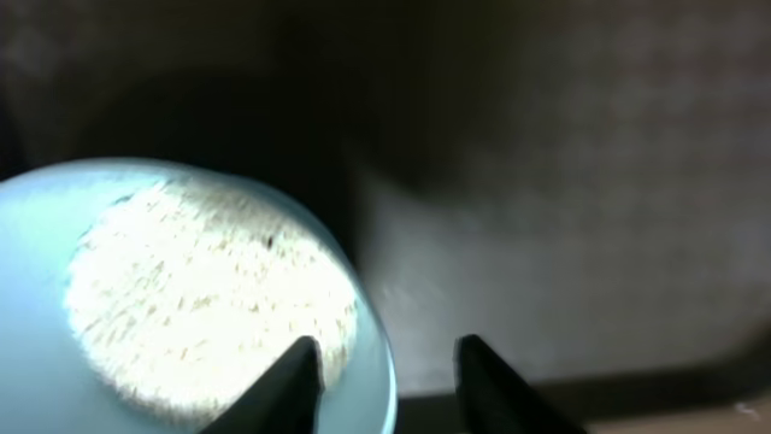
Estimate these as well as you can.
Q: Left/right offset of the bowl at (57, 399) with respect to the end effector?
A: Close to 10.7 cm to the left.
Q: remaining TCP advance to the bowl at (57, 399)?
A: Close to 1.6 cm.
